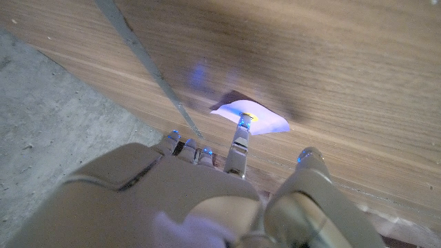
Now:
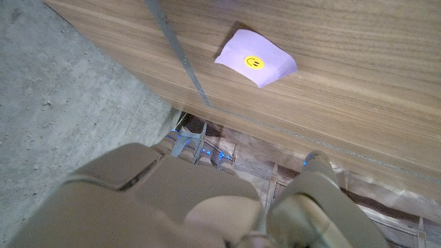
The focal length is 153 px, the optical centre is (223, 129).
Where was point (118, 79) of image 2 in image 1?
[109, 114]
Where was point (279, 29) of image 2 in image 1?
[273, 96]
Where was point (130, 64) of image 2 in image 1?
[123, 101]
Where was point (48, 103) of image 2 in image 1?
[29, 146]
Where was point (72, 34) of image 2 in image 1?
[63, 75]
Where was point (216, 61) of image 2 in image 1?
[213, 112]
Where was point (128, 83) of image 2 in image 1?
[119, 117]
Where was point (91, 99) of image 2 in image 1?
[79, 137]
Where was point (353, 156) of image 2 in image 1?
[346, 189]
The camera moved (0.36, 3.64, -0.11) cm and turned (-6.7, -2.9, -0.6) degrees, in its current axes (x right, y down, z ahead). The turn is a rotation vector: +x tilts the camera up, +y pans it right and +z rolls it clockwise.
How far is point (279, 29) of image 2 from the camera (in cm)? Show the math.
Match in image 1: (273, 96)
Lens distortion: small, but non-square pixels can throw off triangulation
Estimated depth ≈ 13.0 cm
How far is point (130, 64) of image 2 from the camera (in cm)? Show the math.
Match in image 1: (123, 101)
Lens distortion: small, but non-square pixels can throw off triangulation
Estimated depth ≈ 35.4 cm
